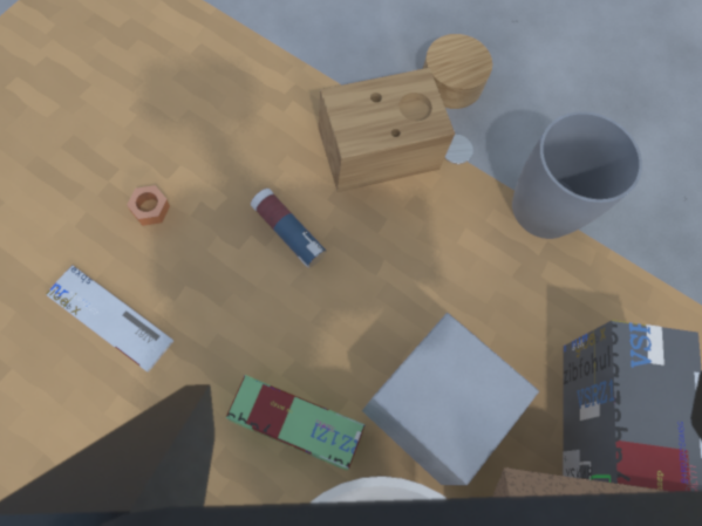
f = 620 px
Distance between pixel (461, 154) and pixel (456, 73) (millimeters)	49
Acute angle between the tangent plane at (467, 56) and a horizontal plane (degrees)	0
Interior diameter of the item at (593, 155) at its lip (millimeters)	49
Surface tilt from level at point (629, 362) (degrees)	0
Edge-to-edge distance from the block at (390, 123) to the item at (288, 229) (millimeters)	31
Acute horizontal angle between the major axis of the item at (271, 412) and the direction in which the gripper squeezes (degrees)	23
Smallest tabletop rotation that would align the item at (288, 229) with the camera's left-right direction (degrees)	48
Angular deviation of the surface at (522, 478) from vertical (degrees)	53
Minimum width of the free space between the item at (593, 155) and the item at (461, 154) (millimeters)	33
